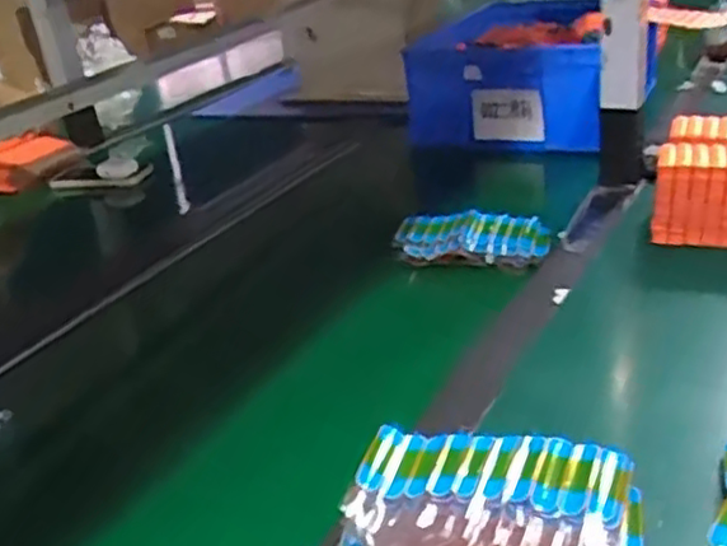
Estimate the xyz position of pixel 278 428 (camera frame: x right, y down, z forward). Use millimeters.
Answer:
(-87, 160, 820)

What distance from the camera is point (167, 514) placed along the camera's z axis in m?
0.799

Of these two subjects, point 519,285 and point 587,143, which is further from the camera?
point 587,143

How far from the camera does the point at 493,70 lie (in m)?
1.117

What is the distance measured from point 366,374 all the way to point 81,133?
2.835ft

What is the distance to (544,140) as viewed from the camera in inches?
45.21

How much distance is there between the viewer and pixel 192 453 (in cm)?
81.7

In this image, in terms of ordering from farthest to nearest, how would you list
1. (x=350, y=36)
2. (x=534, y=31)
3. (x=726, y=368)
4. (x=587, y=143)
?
(x=350, y=36) > (x=534, y=31) > (x=587, y=143) > (x=726, y=368)

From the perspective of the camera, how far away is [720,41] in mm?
1491

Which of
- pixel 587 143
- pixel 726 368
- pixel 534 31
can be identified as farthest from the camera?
pixel 534 31

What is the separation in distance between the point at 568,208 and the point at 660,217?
36.0 cm

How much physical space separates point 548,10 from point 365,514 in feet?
3.905

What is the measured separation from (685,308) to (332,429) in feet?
1.182

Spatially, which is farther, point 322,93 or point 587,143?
point 322,93

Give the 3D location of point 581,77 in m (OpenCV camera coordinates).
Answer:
(0.291, -0.261, 1.083)

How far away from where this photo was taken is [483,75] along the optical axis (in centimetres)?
112.5

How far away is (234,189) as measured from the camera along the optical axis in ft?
4.782

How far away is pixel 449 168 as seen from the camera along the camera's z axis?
123.2cm

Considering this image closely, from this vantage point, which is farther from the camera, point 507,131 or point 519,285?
point 507,131

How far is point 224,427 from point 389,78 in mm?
904

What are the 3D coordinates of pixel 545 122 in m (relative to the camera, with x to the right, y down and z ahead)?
(0.257, -0.211, 1.143)

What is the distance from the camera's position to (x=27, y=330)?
152.7 centimetres

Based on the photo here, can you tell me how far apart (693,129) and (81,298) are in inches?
44.13
